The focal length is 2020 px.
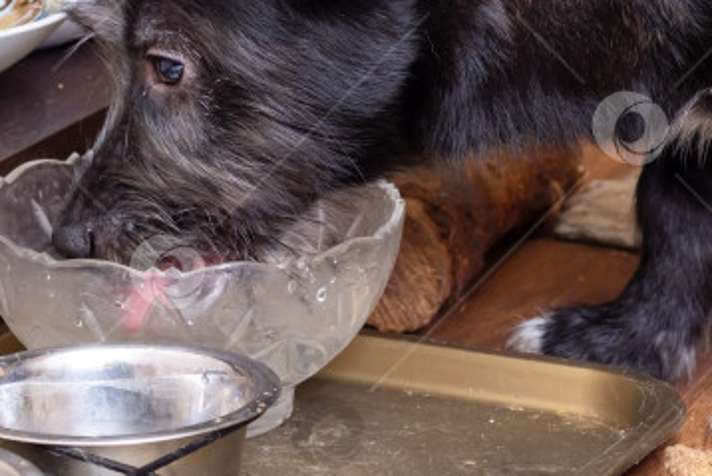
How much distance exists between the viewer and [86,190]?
2094mm

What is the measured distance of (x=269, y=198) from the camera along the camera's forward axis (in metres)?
2.09

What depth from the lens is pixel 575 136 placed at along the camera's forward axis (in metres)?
2.14

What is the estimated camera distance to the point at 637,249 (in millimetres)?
2742

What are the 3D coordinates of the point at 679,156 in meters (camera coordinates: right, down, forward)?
(0.38, -0.10, 2.40)

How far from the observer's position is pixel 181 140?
205 cm

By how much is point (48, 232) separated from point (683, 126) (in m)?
0.70

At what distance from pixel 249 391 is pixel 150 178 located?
31 centimetres

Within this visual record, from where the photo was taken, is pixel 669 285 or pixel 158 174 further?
pixel 669 285

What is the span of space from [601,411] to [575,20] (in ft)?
1.42

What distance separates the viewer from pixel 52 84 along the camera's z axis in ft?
8.32

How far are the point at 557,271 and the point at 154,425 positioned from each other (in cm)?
94

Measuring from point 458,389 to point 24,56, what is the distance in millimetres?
667

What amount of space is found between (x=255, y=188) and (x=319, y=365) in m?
0.21

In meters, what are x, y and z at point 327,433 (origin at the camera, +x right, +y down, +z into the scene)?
(-0.03, 0.21, 2.14)

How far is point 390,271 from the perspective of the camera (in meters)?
2.23

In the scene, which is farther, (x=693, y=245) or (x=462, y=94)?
(x=693, y=245)

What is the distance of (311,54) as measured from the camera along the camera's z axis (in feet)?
6.48

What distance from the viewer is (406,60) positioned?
2.00 m

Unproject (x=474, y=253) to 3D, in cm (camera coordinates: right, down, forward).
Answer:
(15, 2, 260)

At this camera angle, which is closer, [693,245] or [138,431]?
[138,431]
